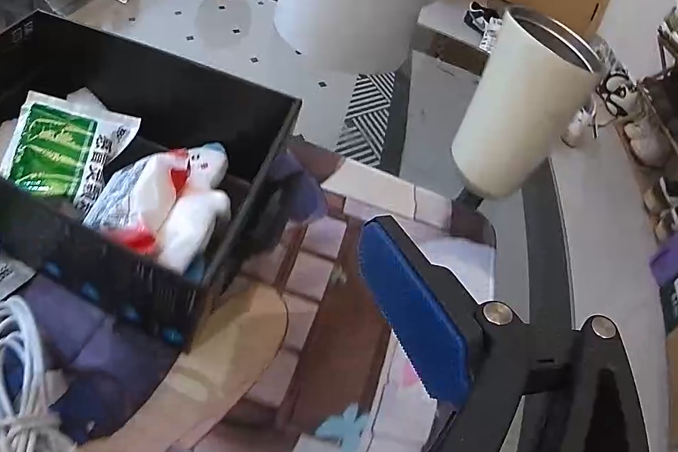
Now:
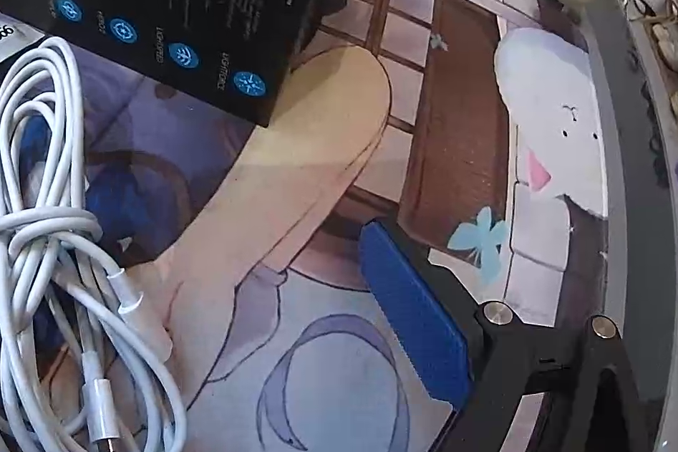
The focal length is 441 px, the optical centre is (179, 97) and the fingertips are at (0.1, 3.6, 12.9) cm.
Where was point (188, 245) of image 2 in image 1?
[128, 431]
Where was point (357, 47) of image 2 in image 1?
[267, 288]
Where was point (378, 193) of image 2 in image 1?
[264, 400]
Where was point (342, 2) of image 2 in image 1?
[261, 247]
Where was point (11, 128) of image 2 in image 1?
out of view
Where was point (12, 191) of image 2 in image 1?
[3, 399]
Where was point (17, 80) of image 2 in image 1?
out of view
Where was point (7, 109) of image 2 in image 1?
out of view
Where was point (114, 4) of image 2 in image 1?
[83, 273]
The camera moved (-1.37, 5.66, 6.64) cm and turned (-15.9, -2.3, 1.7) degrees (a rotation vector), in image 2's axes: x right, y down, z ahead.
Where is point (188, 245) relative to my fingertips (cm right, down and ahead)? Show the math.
Match in image 1: (128, 431)
Lens distortion: too large to triangulate
Depth ≈ 11.7 cm
Right of the camera ≈ 0.2 cm
Down from the camera ≈ 4.1 cm
From the fingertips = (right, down, depth) − fingertips = (0.2, 4.1, 11.7) − (0.1, 3.6, 12.9) = (0.1, 0.5, -1.2) cm
Between the fingers? yes
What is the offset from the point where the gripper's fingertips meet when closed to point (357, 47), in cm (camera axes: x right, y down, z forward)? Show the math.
Match in image 1: (267, 288)
Lens distortion: too large to triangulate
Depth ≈ 16.3 cm
Right of the camera ≈ 7.0 cm
Down from the camera ≈ -2.0 cm
From the fingertips = (right, down, depth) − fingertips = (7.0, -2.0, 16.3) − (0.1, 3.6, 12.9) = (6.9, -5.6, 3.4) cm
Between the fingers? no
